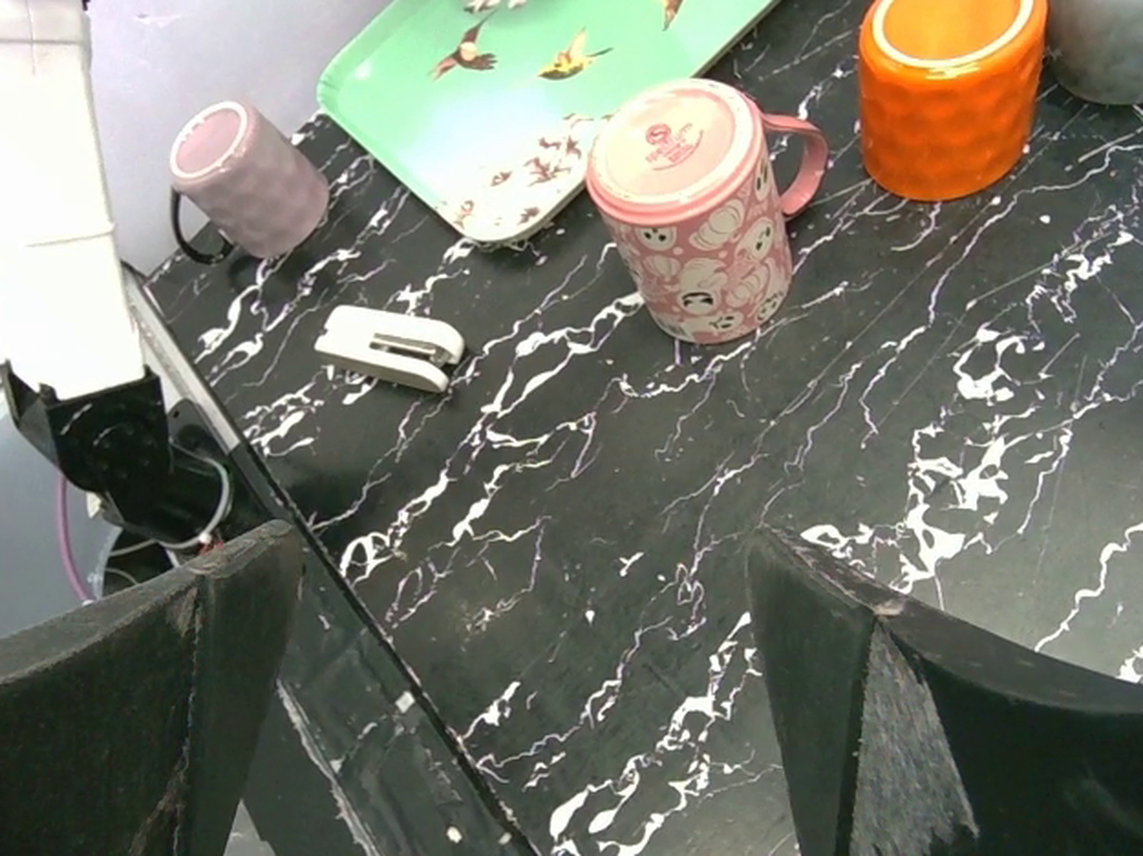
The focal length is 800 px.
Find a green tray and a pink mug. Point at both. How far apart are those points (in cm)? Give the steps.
Green tray: pixel (476, 123), depth ≈ 59.9 cm
Pink mug: pixel (697, 209), depth ≈ 35.8 cm
Offset across the image ≈ 18.6 cm
Depth offset = 59.9 - 35.8 = 24.1 cm
Straight-line distance = √(offset across the image² + depth offset²) = √(18.6² + 24.1²) = 30.4 cm
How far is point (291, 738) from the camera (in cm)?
45.7
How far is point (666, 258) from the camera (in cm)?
38.6
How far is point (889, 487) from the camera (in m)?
0.388
